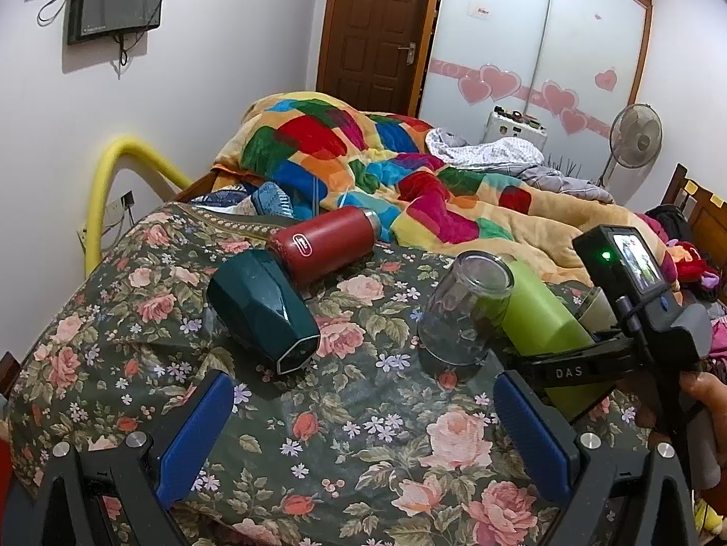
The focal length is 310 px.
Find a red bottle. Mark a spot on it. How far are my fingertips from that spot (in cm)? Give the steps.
Where the fingertips would meet: pixel (362, 366), depth ≈ 13.1 cm
Red bottle: pixel (327, 242), depth ≈ 30.6 cm
Forward = object depth − fingertip depth = 30.6 − 13.1 = 17.5 cm
Right of the fingertips ≈ -3.6 cm
Down from the fingertips ≈ -7.7 cm
Total distance = √(forward² + right² + down²) = √(17.5² + (-3.6)² + (-7.7)²) = 19.5 cm
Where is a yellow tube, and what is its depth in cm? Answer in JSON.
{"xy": [123, 146], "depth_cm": 84.4}
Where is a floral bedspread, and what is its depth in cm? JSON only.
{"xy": [363, 477], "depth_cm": 19.3}
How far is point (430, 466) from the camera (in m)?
0.202
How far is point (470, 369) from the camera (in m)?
0.270
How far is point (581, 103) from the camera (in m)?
1.499
